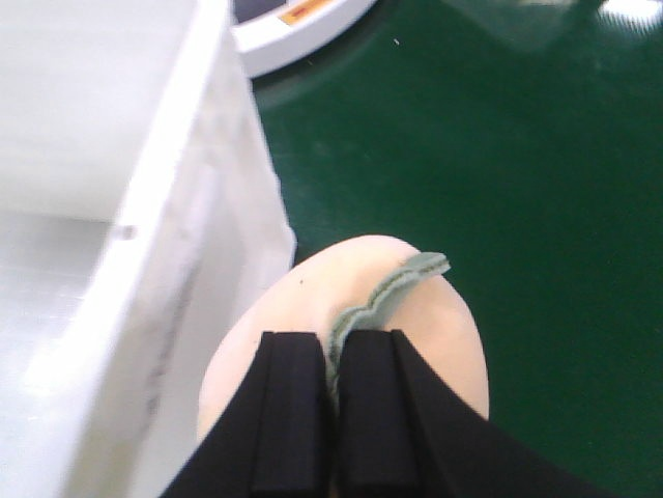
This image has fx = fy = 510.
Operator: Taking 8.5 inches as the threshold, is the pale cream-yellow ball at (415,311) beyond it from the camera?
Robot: Nope.
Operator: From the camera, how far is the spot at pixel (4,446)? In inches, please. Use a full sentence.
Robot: The distance from the camera to the spot at pixel (4,446) is 13.4 inches.
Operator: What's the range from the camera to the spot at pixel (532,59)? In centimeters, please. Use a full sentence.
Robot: The depth of the spot at pixel (532,59) is 53.0 centimeters.
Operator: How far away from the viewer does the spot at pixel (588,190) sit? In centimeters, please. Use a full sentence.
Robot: The camera is separated from the spot at pixel (588,190) by 44.1 centimeters.
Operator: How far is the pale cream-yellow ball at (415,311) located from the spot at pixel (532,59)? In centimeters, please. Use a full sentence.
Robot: Measured point to point, the pale cream-yellow ball at (415,311) and the spot at pixel (532,59) are 48.3 centimeters apart.
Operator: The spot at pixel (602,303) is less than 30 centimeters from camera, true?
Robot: Nope.
